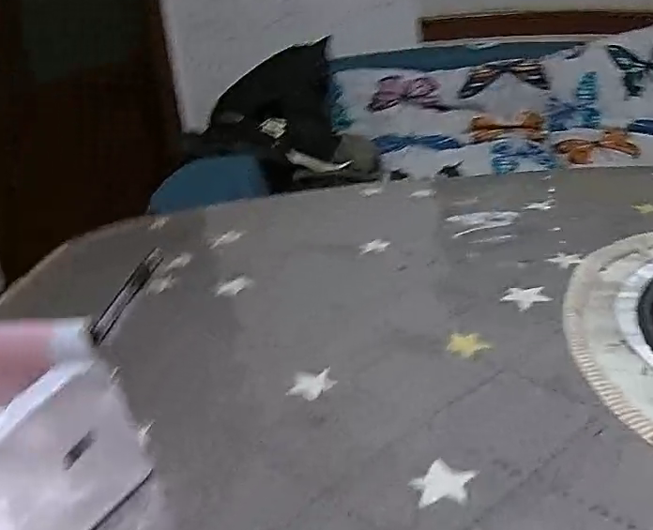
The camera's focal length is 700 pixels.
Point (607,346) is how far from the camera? 308 millimetres
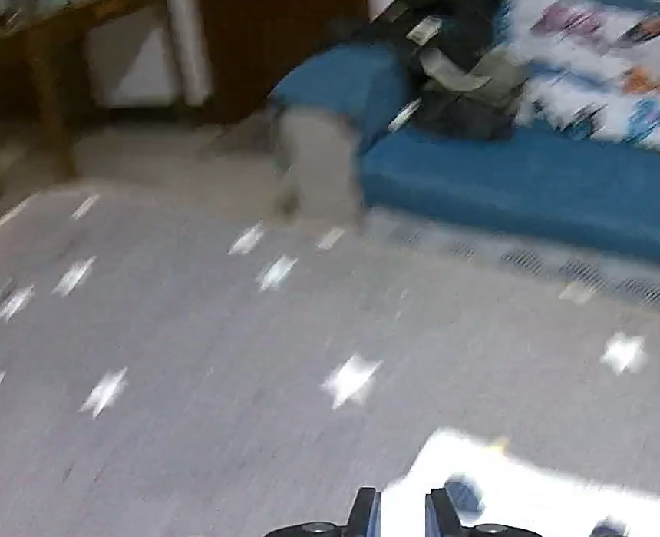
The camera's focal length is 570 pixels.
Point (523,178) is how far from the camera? 1119 millimetres
